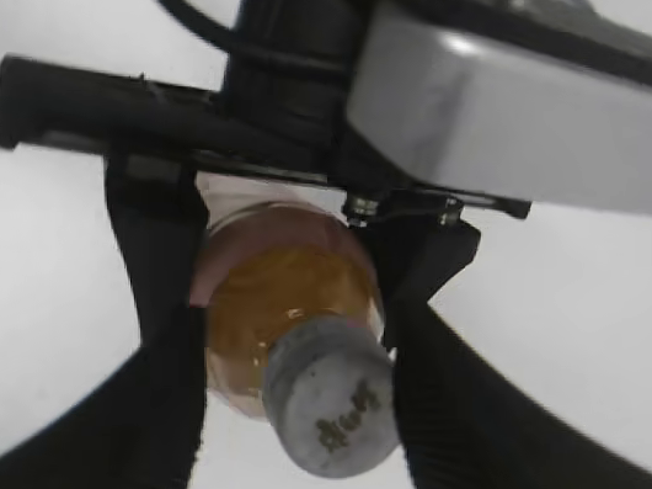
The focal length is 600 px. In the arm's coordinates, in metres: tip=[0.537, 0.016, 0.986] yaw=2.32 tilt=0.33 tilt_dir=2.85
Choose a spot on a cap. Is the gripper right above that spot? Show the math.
Cap: pixel (330, 412)
Where the gripper would land: (304, 353)
Gap right in the picture ≈ 0.003 m
Gap up in the picture ≈ -0.010 m
Picture right, in the arm's axes = (cos(yaw), sin(yaw)) = (cos(2.32), sin(2.32)) = (-0.681, 0.732)
Picture up, in the arm's axes = (-sin(yaw), cos(yaw)) = (-0.732, -0.681)
Move = gap right * picture right + gap up * picture up = 0.003 * (-0.681, 0.732) + (-0.010) * (-0.732, -0.681) = (0.005, 0.009) m
Goal = tip + move = (0.537, 0.016) + (0.005, 0.009) = (0.542, 0.025) m
Length of the move = sqrt(0.005^2 + 0.009^2) = 0.010 m
Lined up (within 0.02 m)? 0.010 < 0.02, so yes
